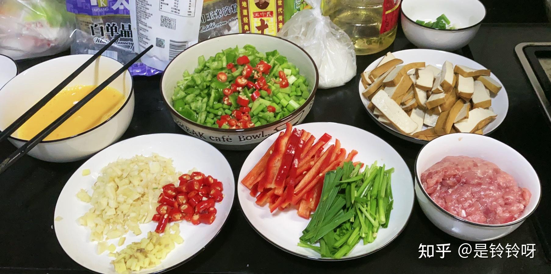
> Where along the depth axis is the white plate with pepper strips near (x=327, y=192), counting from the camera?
~0.500 m.
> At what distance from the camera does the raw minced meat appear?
~0.482 m.
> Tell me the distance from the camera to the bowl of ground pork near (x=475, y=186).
~0.485 m.
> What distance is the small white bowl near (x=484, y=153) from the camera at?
~0.525 m.
